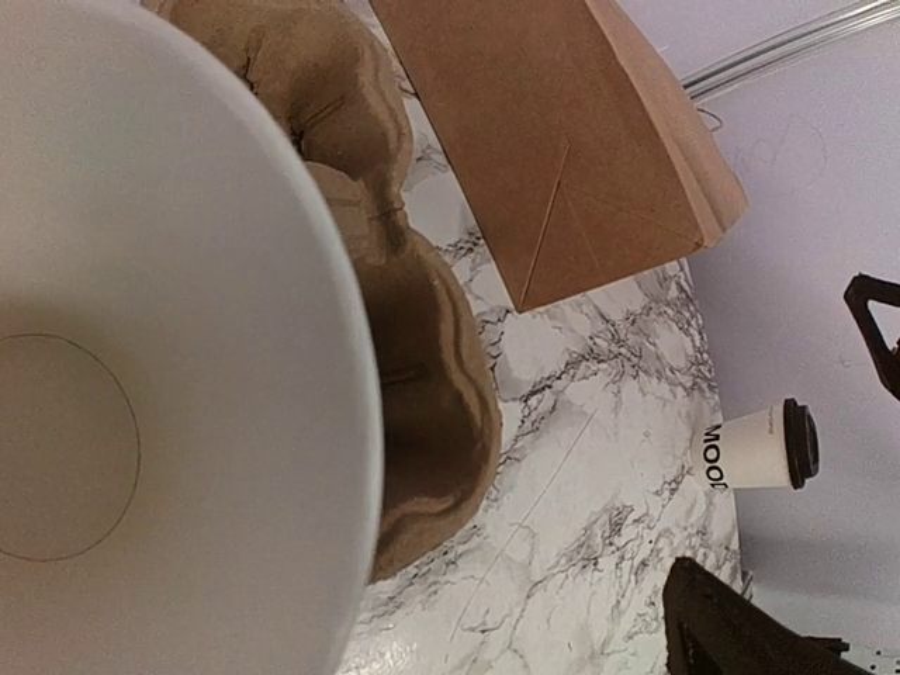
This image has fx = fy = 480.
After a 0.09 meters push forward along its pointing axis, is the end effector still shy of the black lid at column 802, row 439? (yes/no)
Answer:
yes
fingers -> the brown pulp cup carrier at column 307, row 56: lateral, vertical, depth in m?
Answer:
0.064 meters left, 0.127 meters up and 0.136 meters forward
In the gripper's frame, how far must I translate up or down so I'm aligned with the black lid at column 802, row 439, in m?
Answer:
0.132 meters down
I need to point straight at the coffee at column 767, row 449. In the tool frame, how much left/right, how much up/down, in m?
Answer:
0.280 meters right and 0.150 meters down
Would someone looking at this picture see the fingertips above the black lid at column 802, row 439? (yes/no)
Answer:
no
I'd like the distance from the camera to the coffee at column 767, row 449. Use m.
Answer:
roughly 0.365 meters
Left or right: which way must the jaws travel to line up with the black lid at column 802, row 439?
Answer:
right
